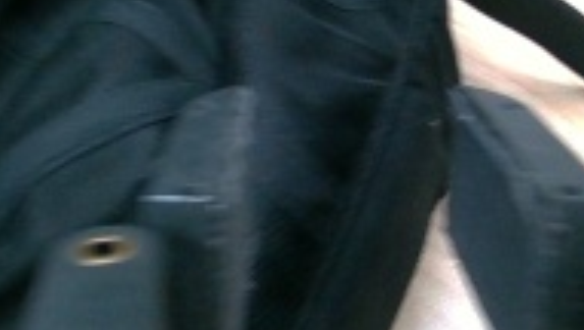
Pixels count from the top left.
Report the point-to-point distance between pixel (154, 22) and pixel (142, 32). Use millimeters.
5 millimetres
What's the z-distance of pixel (157, 93) from the camera?
A) 183 millimetres B) 127 millimetres
A) 183 millimetres
Distance from camera: which is greater, pixel (154, 22) or pixel (484, 129)?
A) pixel (154, 22) B) pixel (484, 129)
A) pixel (154, 22)
